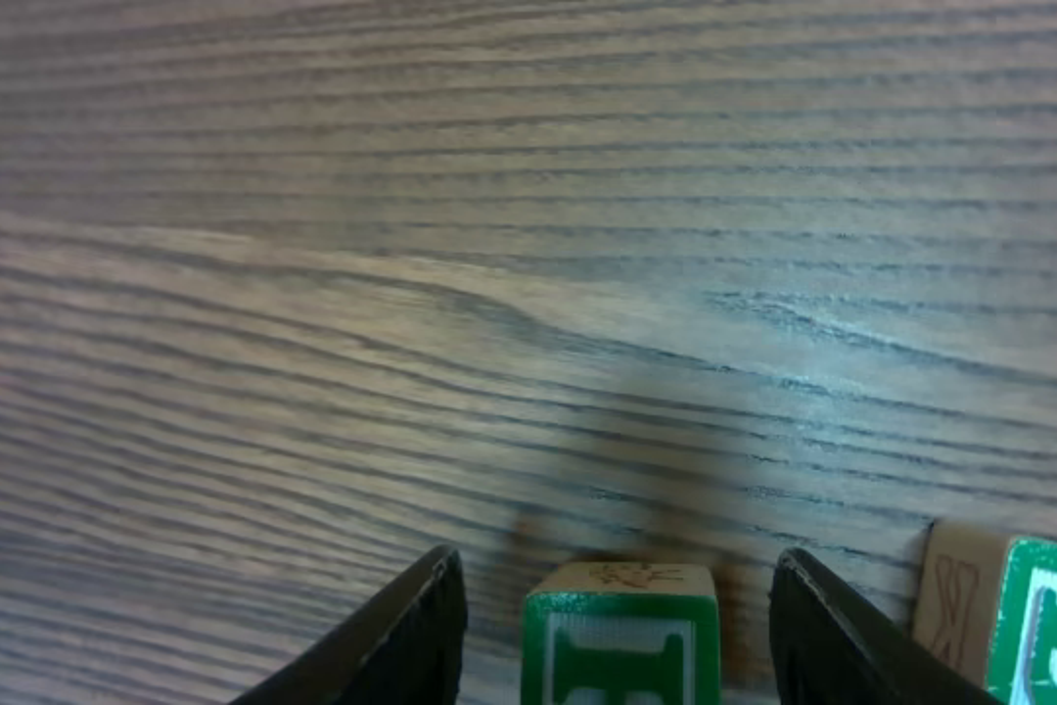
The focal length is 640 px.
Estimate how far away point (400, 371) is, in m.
0.137
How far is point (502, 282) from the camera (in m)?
0.139
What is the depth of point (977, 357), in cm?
12.6
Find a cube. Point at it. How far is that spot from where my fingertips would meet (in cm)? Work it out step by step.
Where the fingertips would meet: pixel (613, 583), depth ~ 9.5 cm
Cube: pixel (623, 623), depth ~ 9.0 cm
Forward = object depth - fingertip depth = 9.0 - 9.5 = -0.5 cm
Right of the fingertips ~ 0.1 cm
Down from the fingertips ~ 0.4 cm
Distance = sqrt(forward**2 + right**2 + down**2) = sqrt((-0.5)**2 + 0.1**2 + 0.4**2) = 0.6 cm
